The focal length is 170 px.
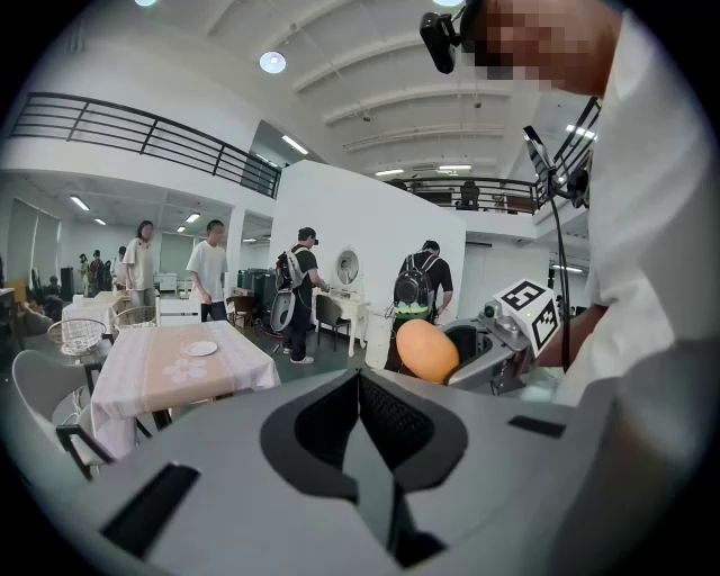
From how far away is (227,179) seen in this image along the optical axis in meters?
2.57

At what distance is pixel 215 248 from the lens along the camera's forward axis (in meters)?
1.56

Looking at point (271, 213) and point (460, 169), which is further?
point (460, 169)

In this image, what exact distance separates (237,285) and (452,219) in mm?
4164

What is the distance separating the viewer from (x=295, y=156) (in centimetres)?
505.5

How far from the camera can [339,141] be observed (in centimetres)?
509.5

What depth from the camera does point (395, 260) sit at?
8.014ft

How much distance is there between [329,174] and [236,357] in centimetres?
341.9

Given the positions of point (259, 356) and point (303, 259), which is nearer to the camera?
point (259, 356)

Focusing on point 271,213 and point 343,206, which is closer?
point 343,206

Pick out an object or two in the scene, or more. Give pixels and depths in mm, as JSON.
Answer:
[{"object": "food", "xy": [426, 352], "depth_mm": 184}]

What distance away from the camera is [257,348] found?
28.94 inches

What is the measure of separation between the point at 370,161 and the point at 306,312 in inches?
277.23

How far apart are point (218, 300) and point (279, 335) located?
120.2cm

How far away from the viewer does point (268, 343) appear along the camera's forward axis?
2296mm

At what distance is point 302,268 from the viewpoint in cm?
177.4

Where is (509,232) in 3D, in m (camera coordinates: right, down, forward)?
(2.996, -1.106, 2.663)

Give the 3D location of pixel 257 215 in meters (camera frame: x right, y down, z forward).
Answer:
(-2.403, -1.697, 3.473)
